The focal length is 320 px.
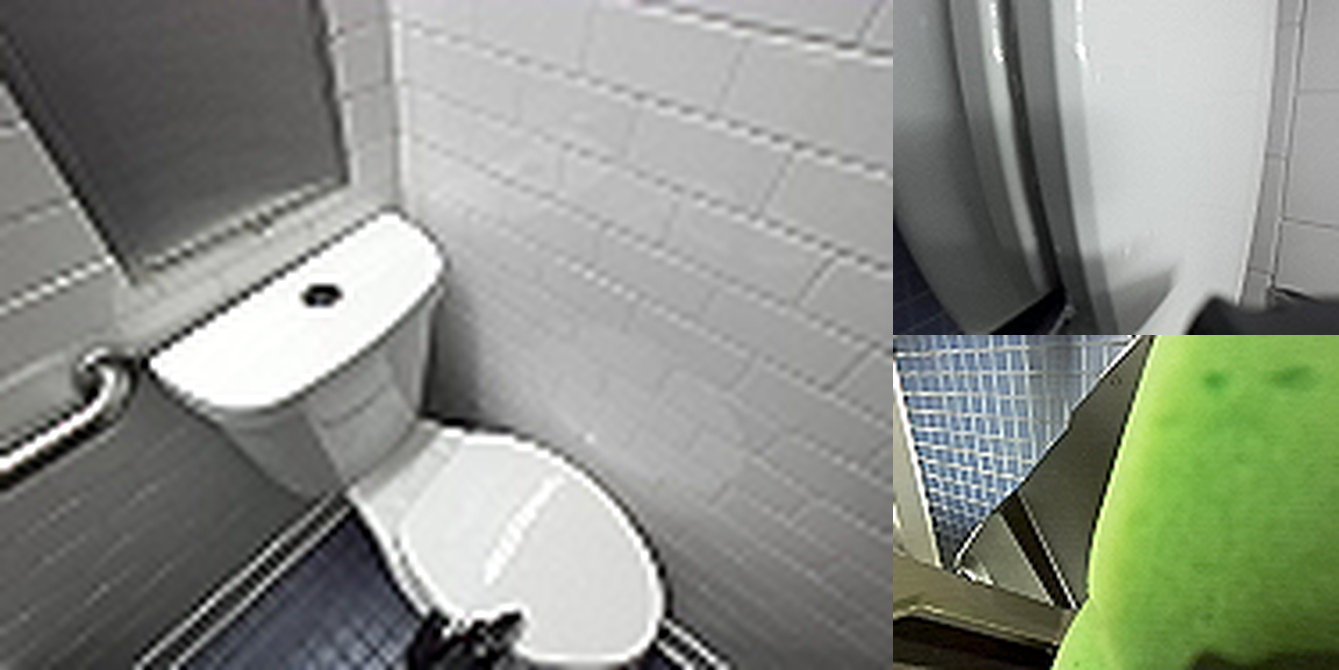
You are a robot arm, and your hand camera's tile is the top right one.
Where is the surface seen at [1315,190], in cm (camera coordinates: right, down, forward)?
(26.8, 3.1, 43.6)

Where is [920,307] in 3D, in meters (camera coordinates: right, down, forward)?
(-0.300, 0.215, 0.471)

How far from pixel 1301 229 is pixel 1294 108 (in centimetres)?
16.8

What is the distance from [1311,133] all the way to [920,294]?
0.61 meters

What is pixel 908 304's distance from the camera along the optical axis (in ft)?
1.50

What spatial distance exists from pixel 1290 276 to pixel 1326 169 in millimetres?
162

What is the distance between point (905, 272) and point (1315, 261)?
58.6 cm

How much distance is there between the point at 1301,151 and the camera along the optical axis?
0.44 meters

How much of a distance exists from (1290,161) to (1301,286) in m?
0.18

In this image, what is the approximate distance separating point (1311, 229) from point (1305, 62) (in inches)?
8.84

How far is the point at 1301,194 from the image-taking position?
1.460 ft

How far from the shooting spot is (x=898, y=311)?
17.58 inches

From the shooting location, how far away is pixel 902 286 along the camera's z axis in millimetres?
450

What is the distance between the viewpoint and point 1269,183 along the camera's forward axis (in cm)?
46.5

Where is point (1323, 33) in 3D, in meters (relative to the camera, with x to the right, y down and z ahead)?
(0.257, -0.166, 0.408)

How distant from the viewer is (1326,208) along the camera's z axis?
1.418 feet

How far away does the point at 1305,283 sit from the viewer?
457 millimetres

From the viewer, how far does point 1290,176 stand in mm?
448
